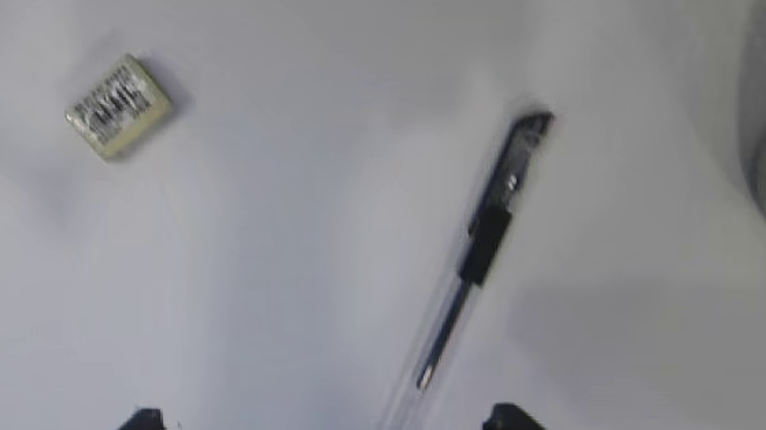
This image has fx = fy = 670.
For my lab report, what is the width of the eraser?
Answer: About 3.2 cm
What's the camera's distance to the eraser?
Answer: About 24.1 cm
